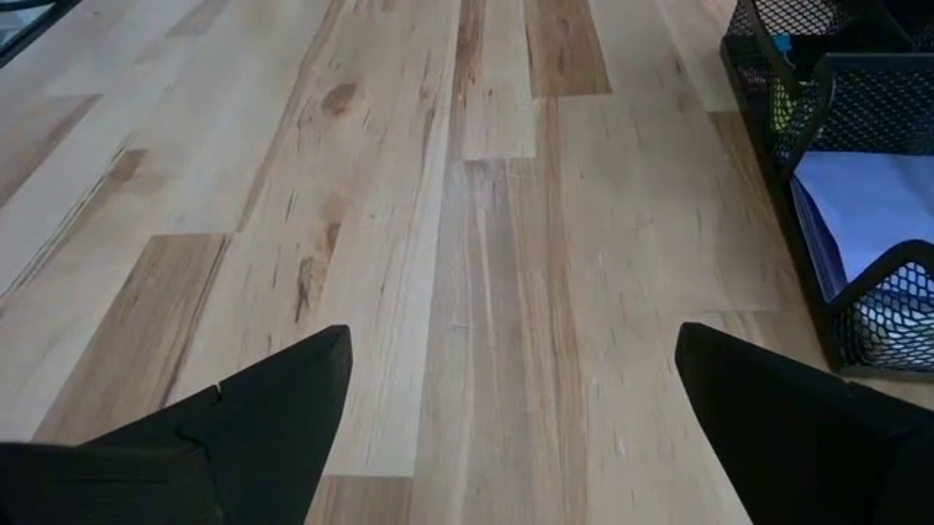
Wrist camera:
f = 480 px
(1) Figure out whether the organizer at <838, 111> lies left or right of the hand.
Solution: right
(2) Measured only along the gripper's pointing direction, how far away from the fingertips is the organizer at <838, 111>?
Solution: roughly 9.6 centimeters
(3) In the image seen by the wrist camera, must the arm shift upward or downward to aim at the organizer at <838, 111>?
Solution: up
